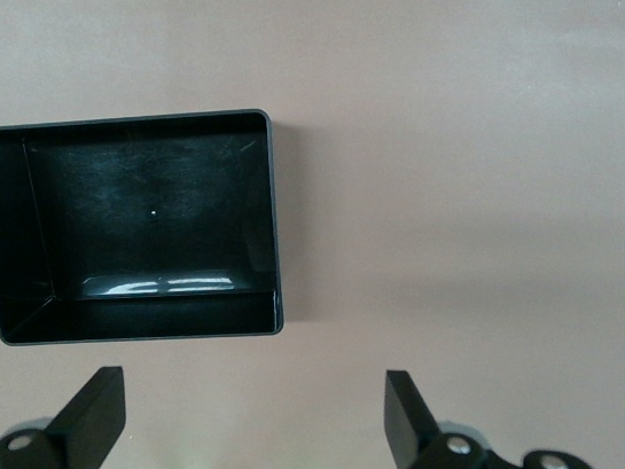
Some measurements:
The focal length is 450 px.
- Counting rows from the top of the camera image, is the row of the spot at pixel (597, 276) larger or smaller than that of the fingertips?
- The row number is smaller for the spot at pixel (597, 276).
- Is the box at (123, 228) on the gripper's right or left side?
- Left for the box at (123, 228).
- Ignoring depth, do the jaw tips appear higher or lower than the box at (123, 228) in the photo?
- The jaw tips are lower in the photo.
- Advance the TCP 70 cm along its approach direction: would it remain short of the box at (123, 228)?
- no
